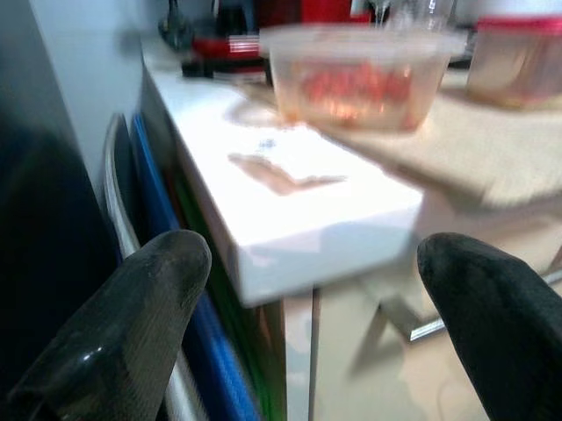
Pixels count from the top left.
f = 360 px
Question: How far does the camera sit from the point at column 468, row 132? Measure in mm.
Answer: about 253mm

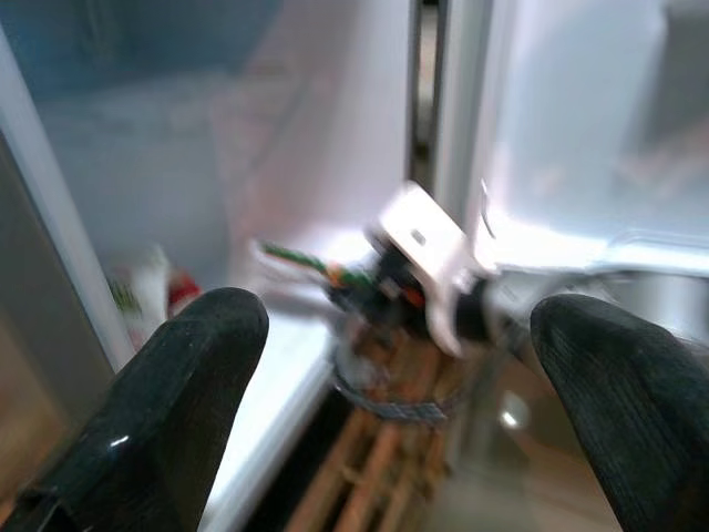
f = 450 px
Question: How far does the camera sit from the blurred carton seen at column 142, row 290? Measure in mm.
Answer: about 305mm

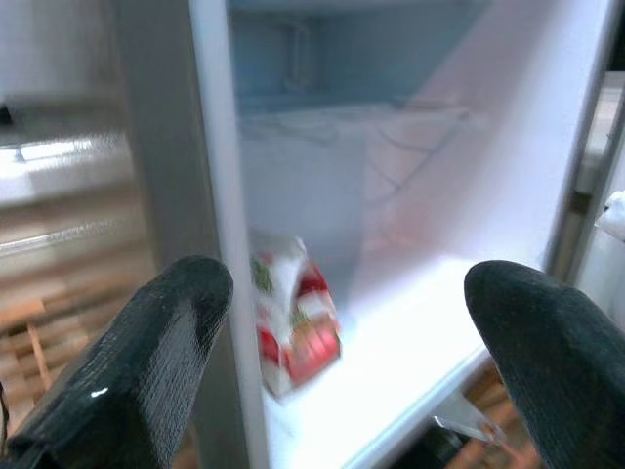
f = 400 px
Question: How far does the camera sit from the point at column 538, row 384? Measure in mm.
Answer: about 75mm

